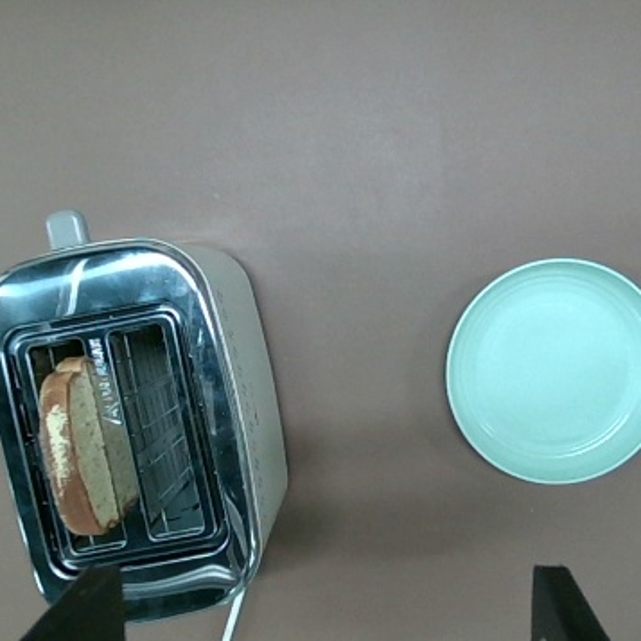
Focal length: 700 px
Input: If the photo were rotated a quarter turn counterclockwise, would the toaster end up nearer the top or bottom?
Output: bottom
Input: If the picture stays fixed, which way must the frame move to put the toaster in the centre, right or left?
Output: left
